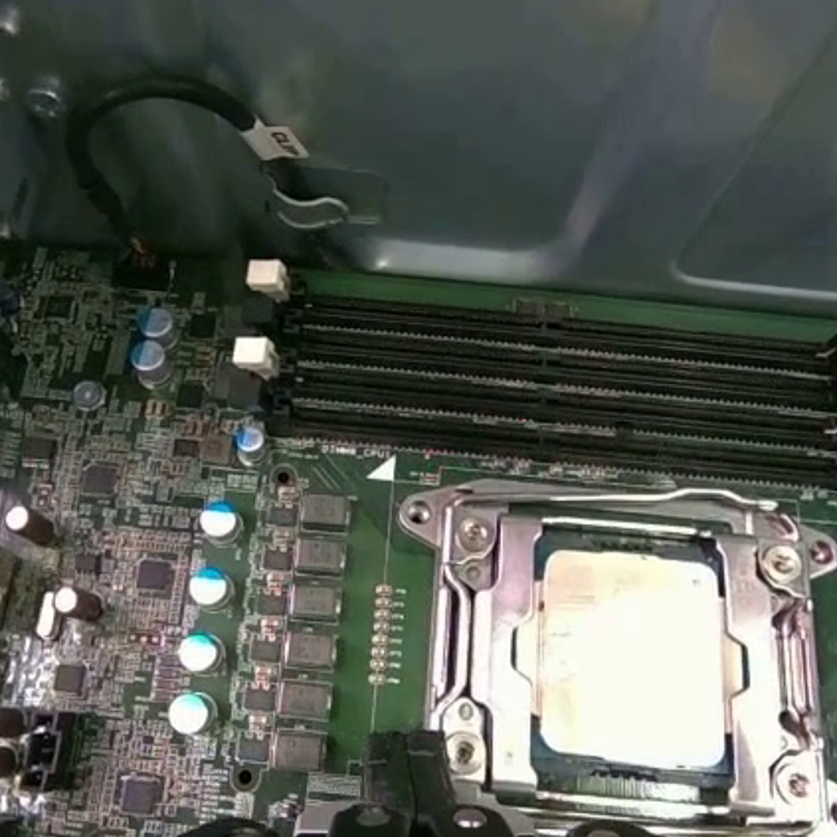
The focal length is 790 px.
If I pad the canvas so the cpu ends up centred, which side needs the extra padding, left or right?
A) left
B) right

B

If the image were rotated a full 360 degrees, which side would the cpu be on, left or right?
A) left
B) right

B

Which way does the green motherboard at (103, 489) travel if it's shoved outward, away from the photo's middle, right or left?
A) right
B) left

B

